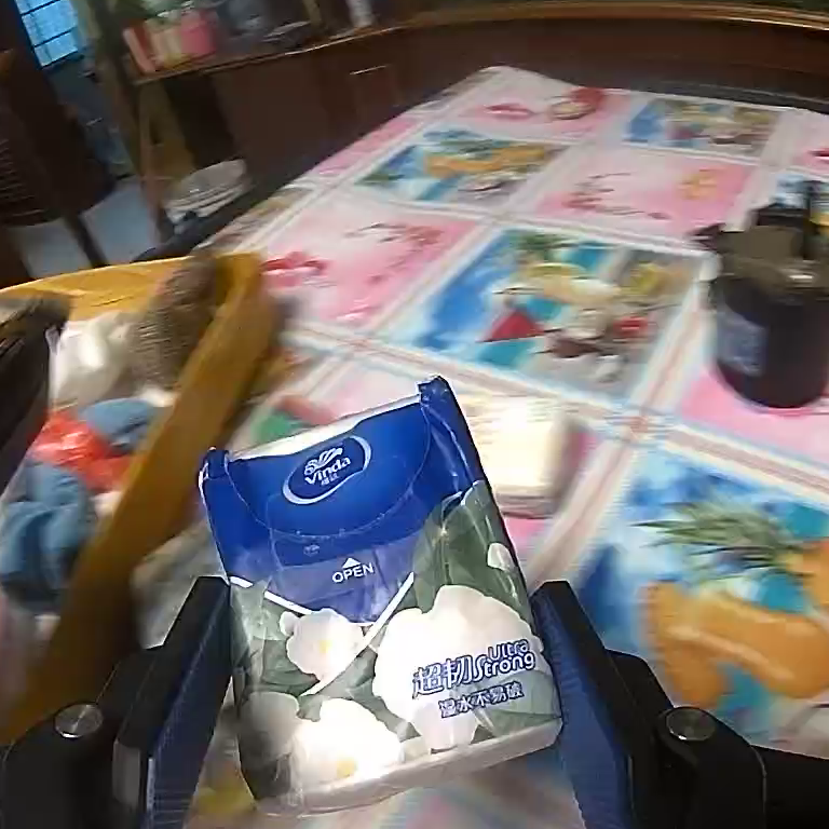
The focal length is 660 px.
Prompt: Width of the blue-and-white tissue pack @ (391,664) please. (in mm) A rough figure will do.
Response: 50

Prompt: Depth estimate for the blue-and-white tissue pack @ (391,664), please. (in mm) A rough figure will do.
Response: 100

